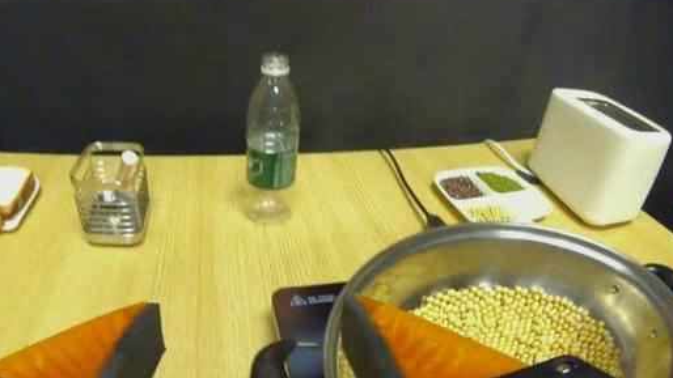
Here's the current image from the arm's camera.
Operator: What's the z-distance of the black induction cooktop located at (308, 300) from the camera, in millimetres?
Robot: Depth: 345 millimetres.
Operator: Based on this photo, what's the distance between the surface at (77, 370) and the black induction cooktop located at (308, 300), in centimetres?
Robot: About 26.3 centimetres apart.
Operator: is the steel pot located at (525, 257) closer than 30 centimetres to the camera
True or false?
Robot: False
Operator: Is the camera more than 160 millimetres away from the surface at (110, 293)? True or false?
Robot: True
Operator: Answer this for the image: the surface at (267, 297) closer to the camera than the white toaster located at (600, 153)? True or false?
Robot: True
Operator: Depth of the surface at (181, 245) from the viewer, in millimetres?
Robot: Around 468 millimetres.
